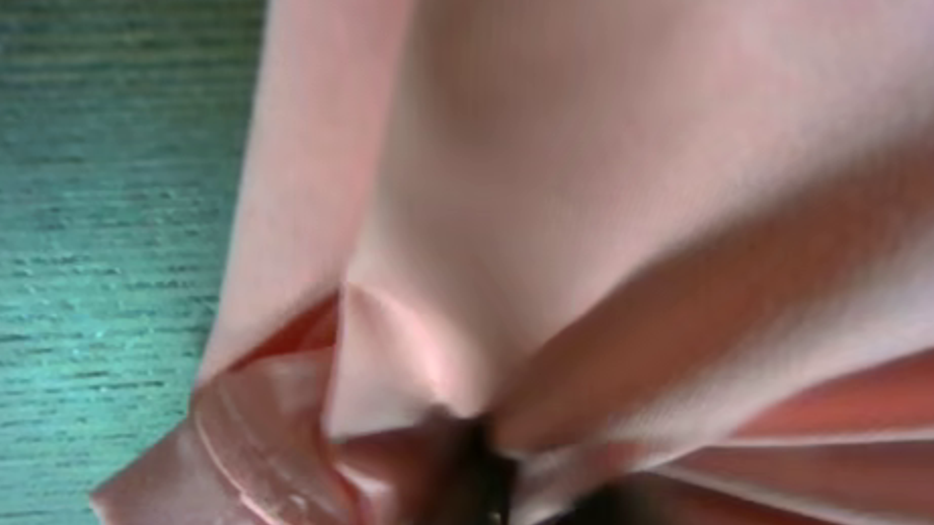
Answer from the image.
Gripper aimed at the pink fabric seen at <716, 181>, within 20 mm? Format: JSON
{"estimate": false}

